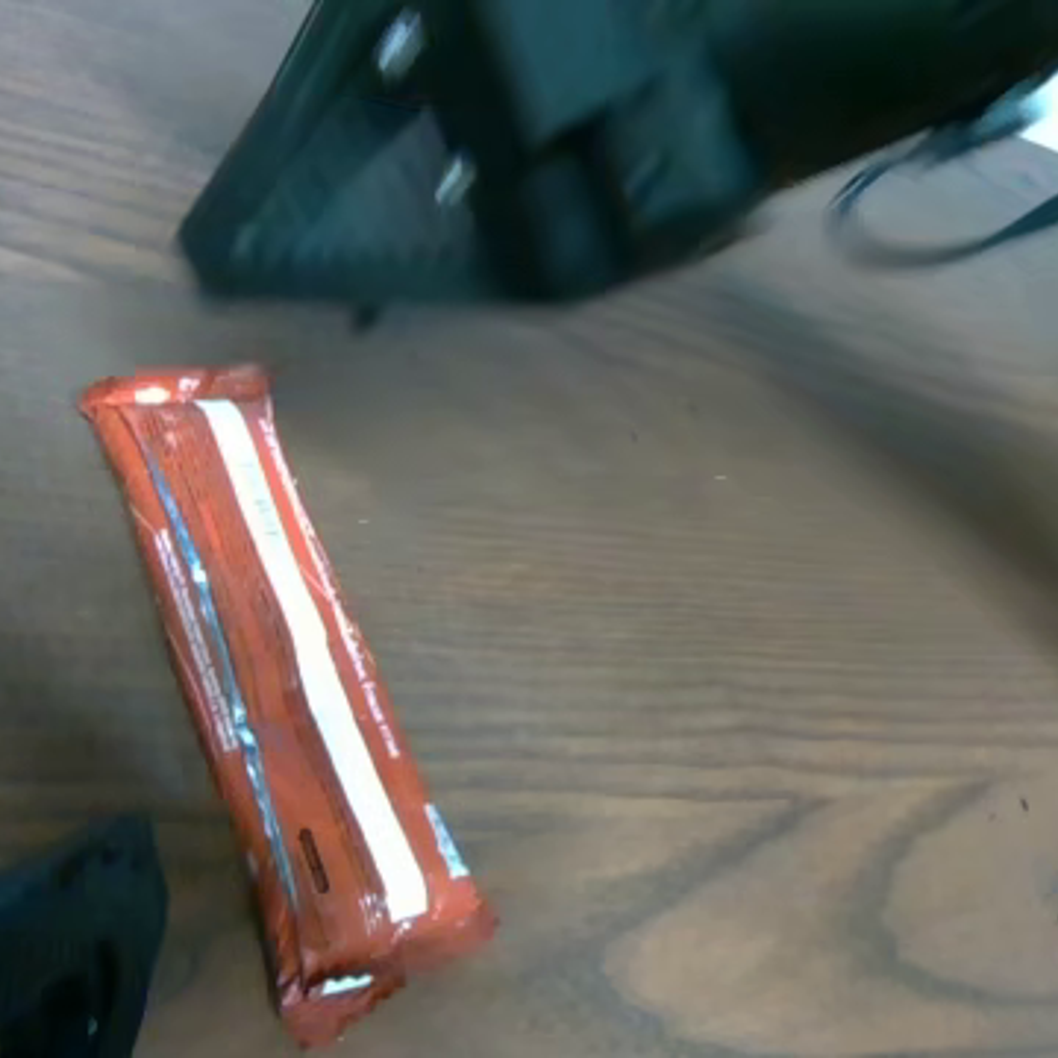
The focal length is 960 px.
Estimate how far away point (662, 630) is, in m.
0.316
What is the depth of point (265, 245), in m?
0.167
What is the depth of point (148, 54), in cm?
35.5
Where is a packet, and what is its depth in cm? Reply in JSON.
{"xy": [374, 909], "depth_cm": 21.0}
